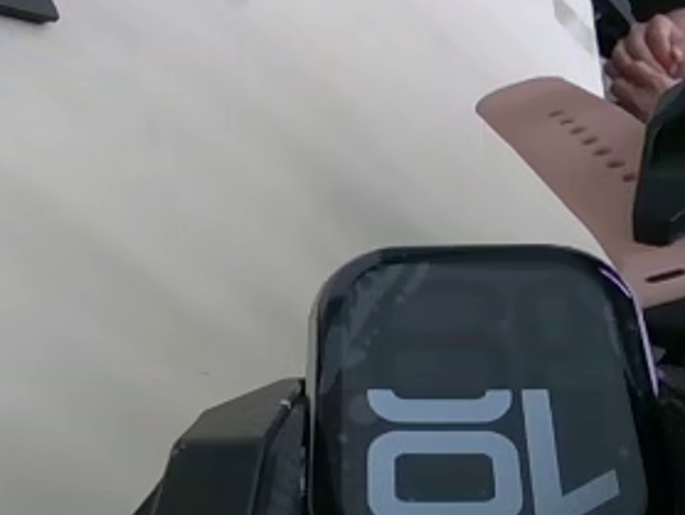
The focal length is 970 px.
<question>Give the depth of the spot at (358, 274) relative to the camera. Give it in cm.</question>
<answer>10.8 centimeters.</answer>
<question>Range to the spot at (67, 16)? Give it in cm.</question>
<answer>26.7 centimeters.</answer>
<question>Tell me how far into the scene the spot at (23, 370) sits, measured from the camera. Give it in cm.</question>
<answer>18.5 centimeters.</answer>
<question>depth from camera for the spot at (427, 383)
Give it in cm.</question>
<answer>9.7 centimeters.</answer>
